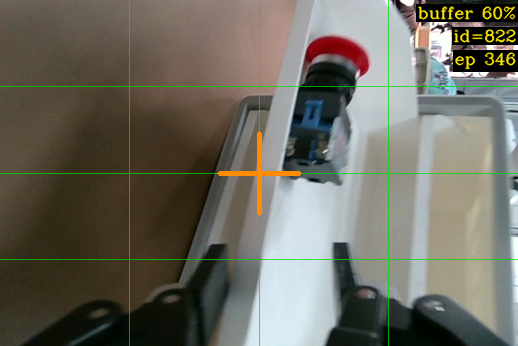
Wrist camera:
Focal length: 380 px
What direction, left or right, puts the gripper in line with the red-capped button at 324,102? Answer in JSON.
{"estimate": "right"}
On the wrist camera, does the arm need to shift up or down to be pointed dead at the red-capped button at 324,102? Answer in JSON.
{"estimate": "up"}
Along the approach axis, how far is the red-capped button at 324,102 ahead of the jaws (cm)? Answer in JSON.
{"estimate_cm": 2.8}
